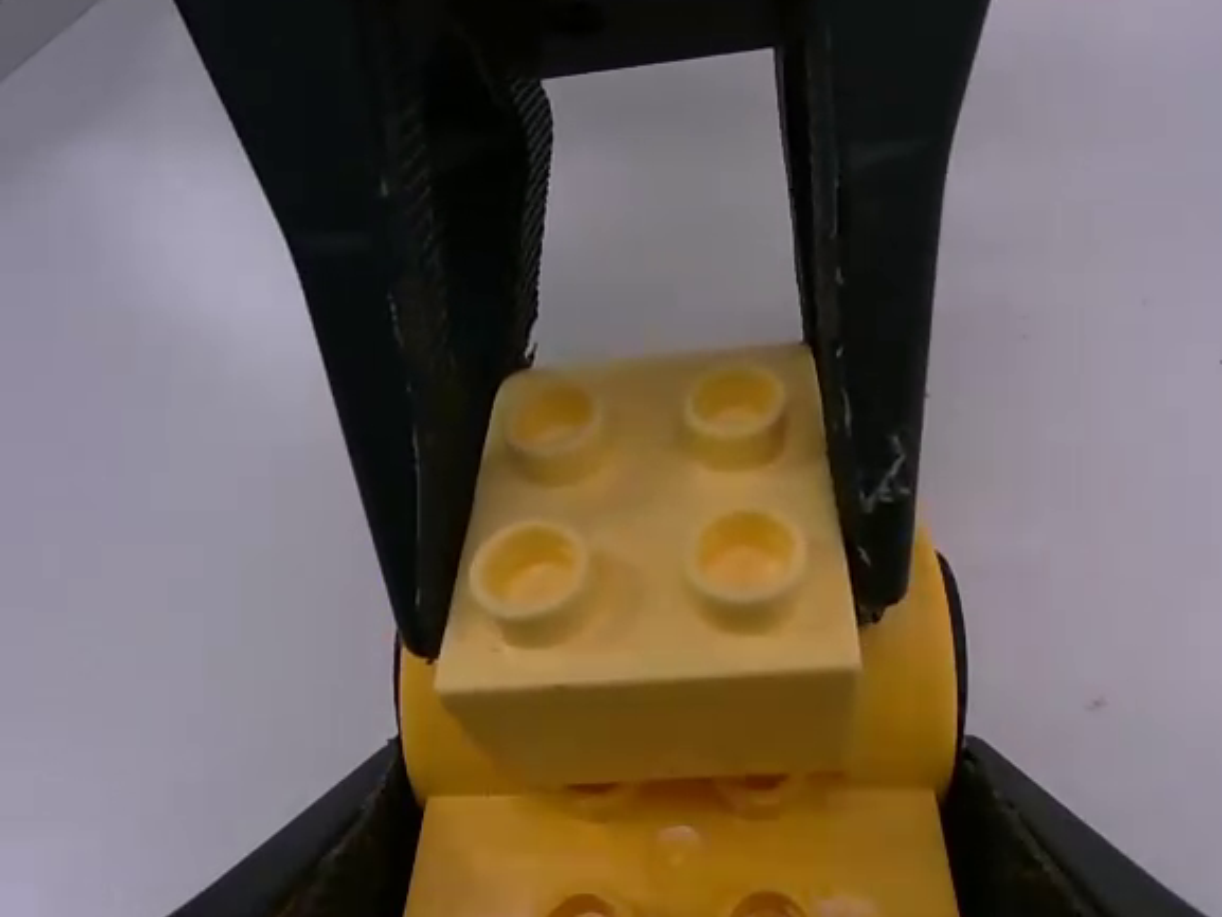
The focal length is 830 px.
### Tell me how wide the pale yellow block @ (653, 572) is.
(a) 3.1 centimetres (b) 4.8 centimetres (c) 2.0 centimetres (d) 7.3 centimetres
a

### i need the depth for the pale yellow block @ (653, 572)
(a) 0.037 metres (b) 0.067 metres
b

